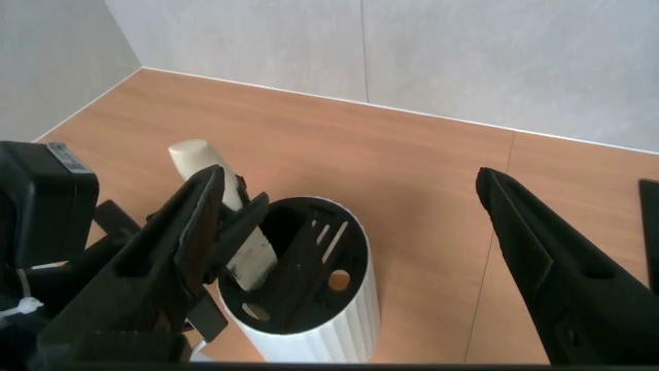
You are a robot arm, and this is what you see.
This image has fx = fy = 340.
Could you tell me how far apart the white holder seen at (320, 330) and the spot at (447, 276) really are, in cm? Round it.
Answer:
Somewhere around 28 cm.
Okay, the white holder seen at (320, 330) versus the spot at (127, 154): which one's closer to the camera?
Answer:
The white holder seen at (320, 330) is closest.
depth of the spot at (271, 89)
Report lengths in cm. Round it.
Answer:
I'd estimate 90 cm.
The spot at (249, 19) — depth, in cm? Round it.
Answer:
It's roughly 76 cm from the lens.
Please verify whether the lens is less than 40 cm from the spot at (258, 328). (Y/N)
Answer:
Y
